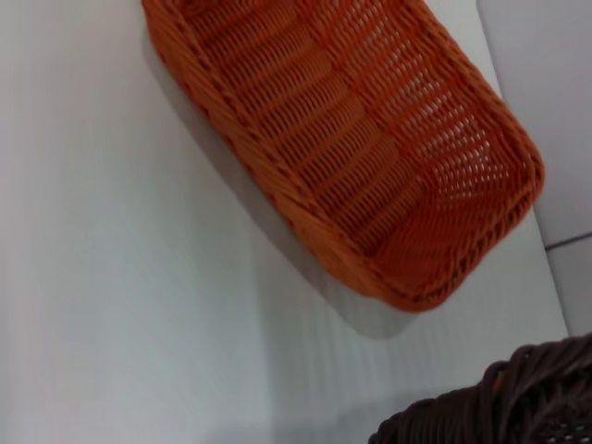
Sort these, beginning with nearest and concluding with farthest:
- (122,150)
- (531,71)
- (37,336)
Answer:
1. (37,336)
2. (122,150)
3. (531,71)

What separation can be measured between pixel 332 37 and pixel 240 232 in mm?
192

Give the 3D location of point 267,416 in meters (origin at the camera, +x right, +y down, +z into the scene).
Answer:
(-0.022, 0.125, 0.364)

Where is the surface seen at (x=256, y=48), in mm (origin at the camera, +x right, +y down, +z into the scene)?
(-35, -135, 435)

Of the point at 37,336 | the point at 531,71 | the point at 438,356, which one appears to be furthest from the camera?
the point at 531,71

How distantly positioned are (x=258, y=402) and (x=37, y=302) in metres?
0.147

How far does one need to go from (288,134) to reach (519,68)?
0.299 m

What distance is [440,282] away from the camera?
34.0 cm

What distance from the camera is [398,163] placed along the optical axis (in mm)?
471

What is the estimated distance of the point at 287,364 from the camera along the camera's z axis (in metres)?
0.380

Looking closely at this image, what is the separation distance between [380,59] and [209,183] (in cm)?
18.5

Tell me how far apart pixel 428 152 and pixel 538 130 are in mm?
165

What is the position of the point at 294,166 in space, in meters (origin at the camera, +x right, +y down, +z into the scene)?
(-0.006, -0.043, 0.419)

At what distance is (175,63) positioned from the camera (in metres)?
0.352

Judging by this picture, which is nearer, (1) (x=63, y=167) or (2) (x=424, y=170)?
(1) (x=63, y=167)

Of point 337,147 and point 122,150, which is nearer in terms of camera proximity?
point 122,150

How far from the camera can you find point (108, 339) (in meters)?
0.333

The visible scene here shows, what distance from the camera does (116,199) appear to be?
0.359 m

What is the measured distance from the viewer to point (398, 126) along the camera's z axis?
1.560ft

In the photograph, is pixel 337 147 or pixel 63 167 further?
pixel 337 147

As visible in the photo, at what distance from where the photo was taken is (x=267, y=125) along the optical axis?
41.7 centimetres

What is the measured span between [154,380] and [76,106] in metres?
0.181

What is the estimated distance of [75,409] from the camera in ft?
1.032
